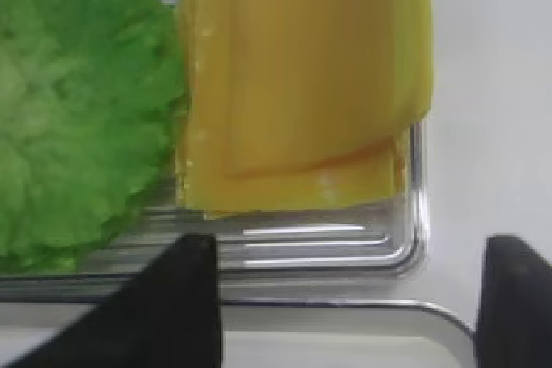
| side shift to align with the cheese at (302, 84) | left by 0.6 in |
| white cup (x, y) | no white cup visible |
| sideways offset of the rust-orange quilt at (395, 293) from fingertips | no rust-orange quilt in this image |
